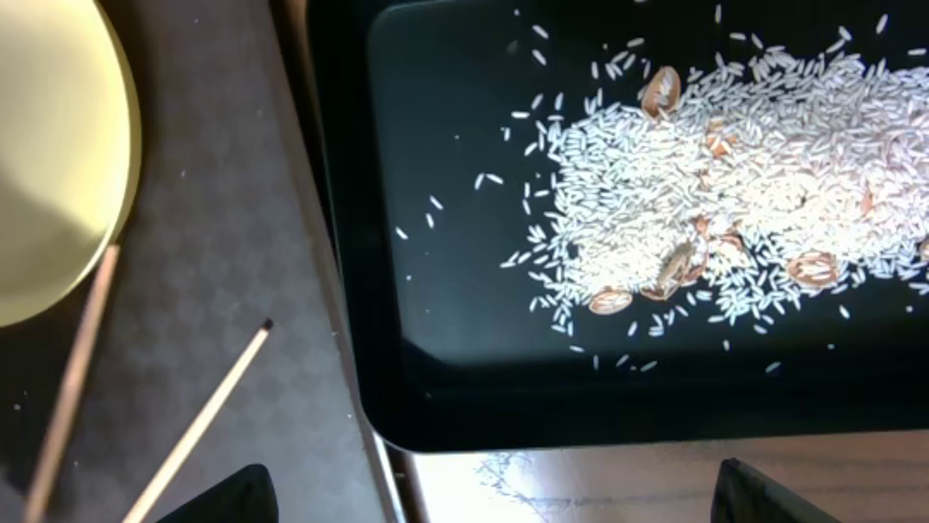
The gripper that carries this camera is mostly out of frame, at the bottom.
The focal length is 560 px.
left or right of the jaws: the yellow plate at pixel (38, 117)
left
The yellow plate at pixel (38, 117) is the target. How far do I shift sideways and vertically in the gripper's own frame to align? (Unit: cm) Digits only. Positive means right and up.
[-19.6, 4.6]
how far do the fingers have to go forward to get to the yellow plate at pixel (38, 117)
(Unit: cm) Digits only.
18.1
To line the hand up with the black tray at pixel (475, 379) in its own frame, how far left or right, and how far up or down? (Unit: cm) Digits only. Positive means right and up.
[-0.4, -6.5]
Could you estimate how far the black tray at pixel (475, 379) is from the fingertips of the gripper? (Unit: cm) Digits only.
16.0
